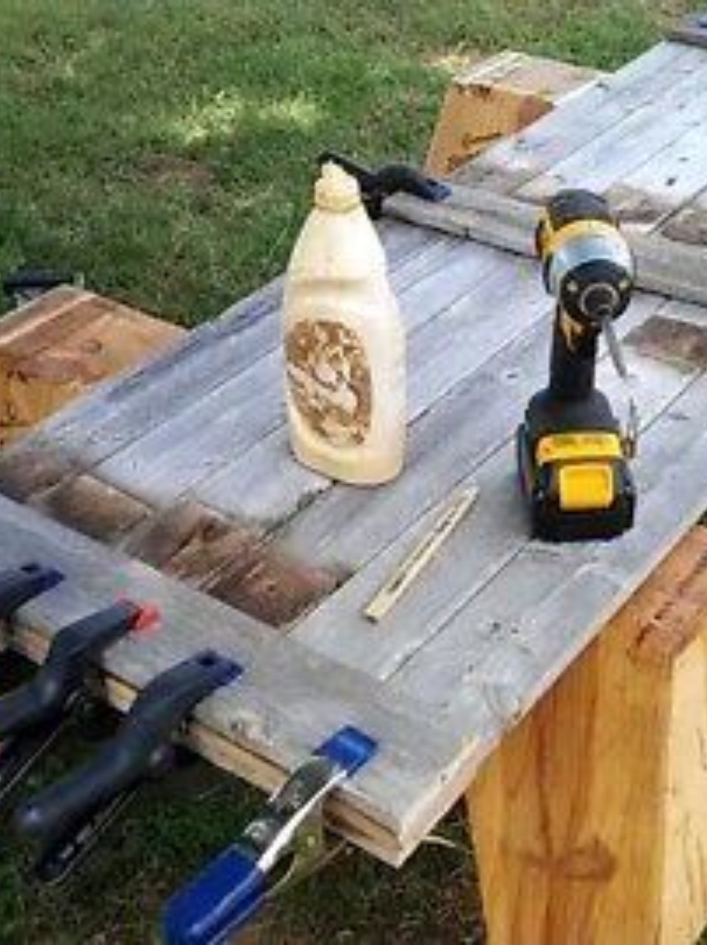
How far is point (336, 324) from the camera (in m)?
1.551
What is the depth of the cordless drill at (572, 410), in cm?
150.9
